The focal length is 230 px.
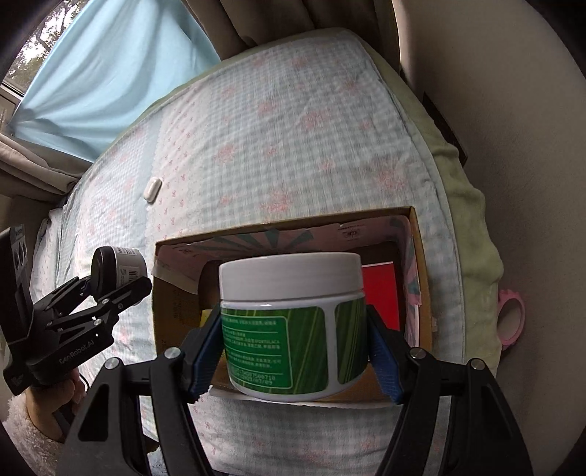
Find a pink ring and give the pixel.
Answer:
(511, 318)

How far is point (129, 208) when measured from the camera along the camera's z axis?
1.552 feet

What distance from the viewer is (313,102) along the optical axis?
0.347m

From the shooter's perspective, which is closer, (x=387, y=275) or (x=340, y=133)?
(x=387, y=275)

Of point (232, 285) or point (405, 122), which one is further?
point (405, 122)

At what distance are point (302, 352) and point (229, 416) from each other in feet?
1.100

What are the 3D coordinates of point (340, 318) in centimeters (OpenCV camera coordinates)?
(1.7, 2.4, 7.6)

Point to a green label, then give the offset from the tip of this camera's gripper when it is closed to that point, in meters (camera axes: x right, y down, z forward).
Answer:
(293, 322), offset (-0.001, -0.012, -0.056)

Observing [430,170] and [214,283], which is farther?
[214,283]

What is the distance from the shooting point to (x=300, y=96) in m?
0.358

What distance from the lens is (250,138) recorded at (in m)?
0.369

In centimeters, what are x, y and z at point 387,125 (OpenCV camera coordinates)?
(14.8, -19.6, 29.2)

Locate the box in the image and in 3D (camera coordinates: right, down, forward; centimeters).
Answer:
(416, 278), at (10.7, 2.5, 17.4)

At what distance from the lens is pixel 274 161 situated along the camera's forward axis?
345 mm

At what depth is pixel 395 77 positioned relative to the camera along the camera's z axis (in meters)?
0.320

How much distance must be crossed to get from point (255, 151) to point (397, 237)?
269 mm

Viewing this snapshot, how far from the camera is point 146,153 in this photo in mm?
495

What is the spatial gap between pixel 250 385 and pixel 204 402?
1.120 feet

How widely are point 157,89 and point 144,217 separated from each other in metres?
0.737

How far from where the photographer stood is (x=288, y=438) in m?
0.246
